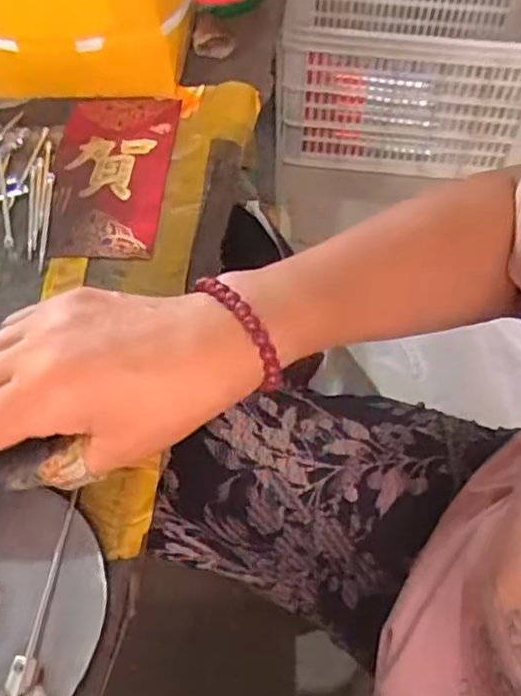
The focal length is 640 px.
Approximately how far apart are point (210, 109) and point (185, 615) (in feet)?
2.016

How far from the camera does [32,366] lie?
274 mm

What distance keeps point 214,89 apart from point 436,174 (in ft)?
3.034

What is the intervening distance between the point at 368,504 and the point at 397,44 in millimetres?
948

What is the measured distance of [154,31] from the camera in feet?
1.548

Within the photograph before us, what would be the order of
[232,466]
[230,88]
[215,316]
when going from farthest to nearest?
[230,88] > [232,466] > [215,316]

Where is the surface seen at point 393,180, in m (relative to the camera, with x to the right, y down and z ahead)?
(0.276, -0.345, 1.331)

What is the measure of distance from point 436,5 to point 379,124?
0.324m

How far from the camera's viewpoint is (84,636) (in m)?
0.285

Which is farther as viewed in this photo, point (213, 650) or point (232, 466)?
point (213, 650)

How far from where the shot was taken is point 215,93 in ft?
1.703

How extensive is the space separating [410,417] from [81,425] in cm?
32.4

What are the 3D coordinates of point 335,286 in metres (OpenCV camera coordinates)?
(0.039, -0.032, 0.334)

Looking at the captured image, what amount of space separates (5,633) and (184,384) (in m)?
0.136

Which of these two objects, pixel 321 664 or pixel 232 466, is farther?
pixel 321 664

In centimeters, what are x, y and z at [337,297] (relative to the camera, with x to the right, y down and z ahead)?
(4.0, -2.6, 33.1)

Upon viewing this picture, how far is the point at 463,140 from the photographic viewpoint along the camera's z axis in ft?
4.096

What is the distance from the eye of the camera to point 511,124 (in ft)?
3.986

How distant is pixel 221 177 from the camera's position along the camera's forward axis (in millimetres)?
470

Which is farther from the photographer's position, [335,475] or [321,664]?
[321,664]

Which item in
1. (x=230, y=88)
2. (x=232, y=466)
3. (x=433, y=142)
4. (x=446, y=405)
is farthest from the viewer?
(x=433, y=142)

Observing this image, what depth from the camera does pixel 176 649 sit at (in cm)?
80.2

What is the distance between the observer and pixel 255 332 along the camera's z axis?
11.60 inches
